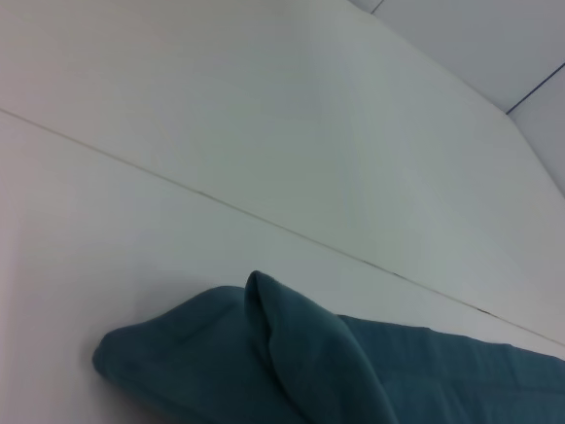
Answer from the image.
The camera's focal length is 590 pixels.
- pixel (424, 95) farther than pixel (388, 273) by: 40.1 cm
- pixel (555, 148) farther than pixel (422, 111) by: 26.7 cm
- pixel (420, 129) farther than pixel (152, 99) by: 34.5 cm
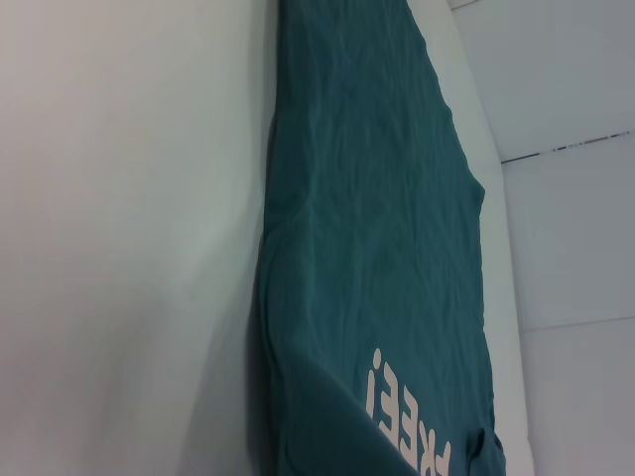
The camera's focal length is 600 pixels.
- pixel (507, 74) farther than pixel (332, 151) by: 70.9 cm
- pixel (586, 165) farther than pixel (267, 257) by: 88.8 cm
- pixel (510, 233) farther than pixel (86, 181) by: 98.8 cm
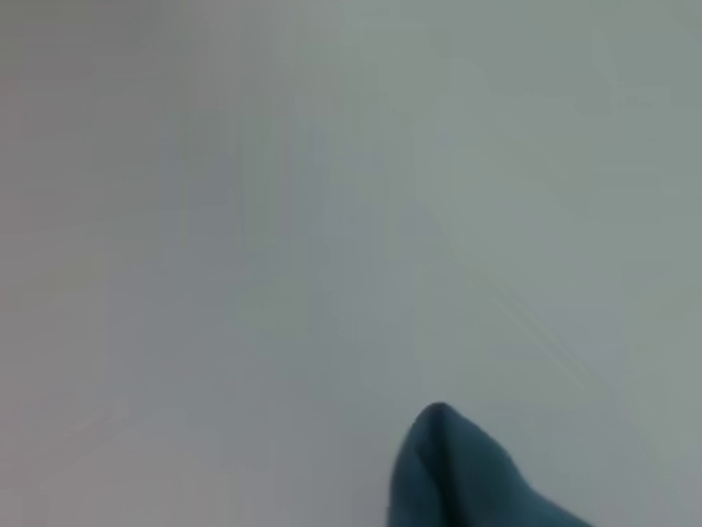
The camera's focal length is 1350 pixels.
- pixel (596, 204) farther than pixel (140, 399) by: 13.5 cm
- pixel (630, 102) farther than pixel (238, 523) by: 26.7 cm
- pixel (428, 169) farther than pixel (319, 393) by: 13.9 cm
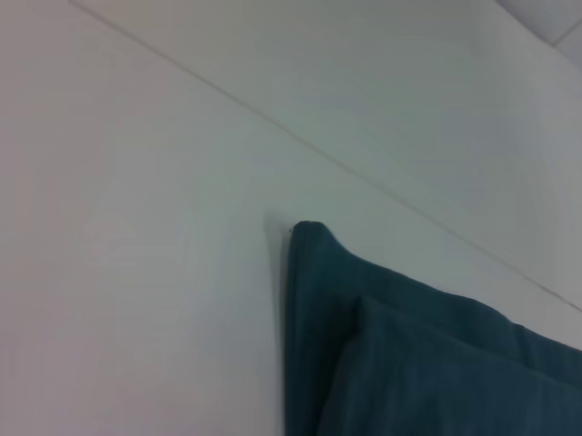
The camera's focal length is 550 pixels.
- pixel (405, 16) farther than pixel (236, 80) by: 23.7 cm
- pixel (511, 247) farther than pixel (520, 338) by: 7.2 cm
